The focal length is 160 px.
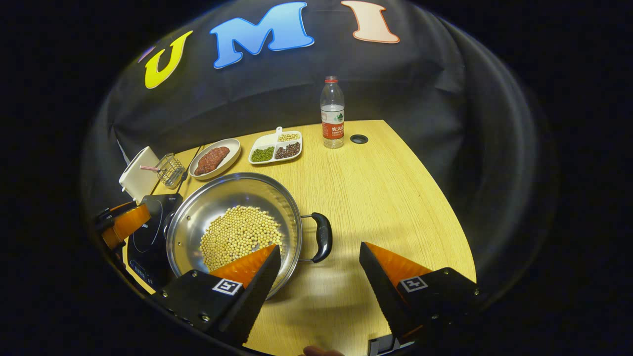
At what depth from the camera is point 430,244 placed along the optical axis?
0.675 feet

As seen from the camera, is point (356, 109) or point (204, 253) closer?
point (204, 253)

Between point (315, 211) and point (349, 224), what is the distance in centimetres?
7.1

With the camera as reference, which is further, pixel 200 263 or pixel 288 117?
pixel 288 117

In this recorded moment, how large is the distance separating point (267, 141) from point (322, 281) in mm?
463

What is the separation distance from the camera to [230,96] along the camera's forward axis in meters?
0.428

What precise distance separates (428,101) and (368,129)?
0.313 m

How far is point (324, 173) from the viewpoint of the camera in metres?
0.368

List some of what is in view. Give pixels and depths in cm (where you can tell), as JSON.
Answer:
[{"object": "water bottle", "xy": [332, 112]}, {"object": "induction cooktop", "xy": [149, 237]}, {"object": "tabletop", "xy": [376, 198], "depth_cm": 30.1}, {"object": "divided dish", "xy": [275, 147], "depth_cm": 44.9}, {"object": "pot", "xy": [232, 225], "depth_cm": 28.5}]

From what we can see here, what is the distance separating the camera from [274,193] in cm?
27.1

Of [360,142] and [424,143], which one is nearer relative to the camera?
[360,142]

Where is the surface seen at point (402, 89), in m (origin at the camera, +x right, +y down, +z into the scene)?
(0.316, -0.389, 0.428)

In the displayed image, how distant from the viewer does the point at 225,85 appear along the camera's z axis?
385 mm

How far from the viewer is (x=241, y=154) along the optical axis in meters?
0.482

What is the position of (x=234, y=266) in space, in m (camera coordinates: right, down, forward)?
(-0.062, 0.073, 0.092)

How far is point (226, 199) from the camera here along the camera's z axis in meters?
0.307

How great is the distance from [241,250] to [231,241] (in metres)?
0.033

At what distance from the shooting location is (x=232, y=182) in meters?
0.301
